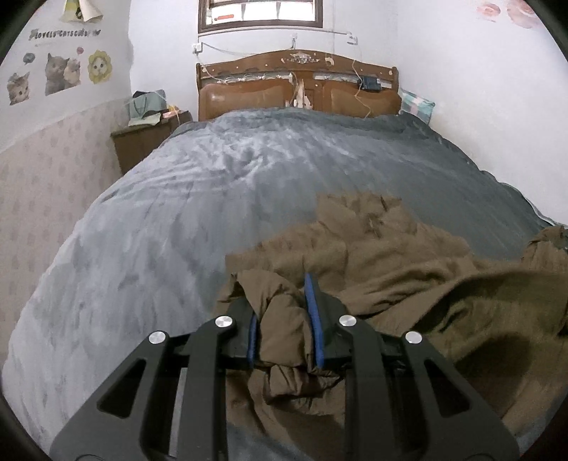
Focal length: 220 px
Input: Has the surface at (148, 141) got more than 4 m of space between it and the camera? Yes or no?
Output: No
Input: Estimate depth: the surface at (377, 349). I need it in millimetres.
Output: 64 mm
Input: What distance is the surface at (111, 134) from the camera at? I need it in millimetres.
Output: 1279 mm
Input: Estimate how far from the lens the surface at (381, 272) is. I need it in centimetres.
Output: 27.9 cm
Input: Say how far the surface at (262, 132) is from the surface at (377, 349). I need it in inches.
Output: 47.5 in
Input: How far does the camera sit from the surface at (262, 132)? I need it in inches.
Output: 43.9 in
